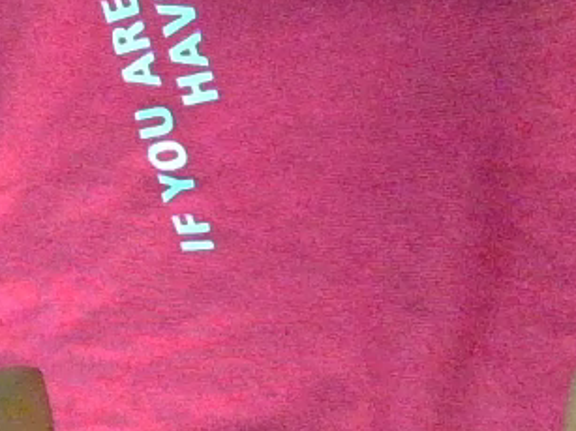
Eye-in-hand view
Input: distance from camera to the spot at pixel (141, 295)?
Output: Approximately 0.177 meters
Input: What distance is the spot at pixel (417, 89) from the camera at?
Output: Approximately 0.126 meters
Input: In terms of depth, which comes first from the camera: the spot at pixel (205, 193) or the spot at pixel (216, 426)?
Output: The spot at pixel (205, 193)
